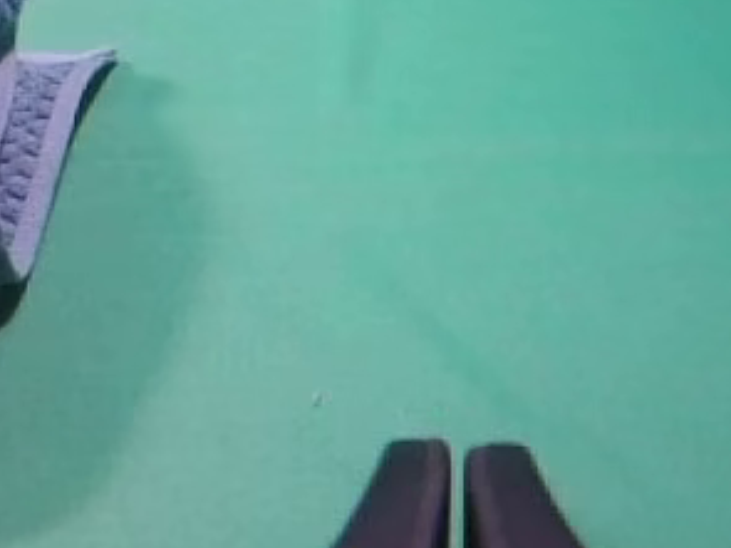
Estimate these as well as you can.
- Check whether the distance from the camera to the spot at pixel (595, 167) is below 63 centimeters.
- Yes
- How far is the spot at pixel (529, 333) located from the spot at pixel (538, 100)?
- 11.7 centimeters
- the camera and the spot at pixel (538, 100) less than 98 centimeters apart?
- Yes
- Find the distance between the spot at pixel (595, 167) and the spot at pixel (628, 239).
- 3.7 centimeters
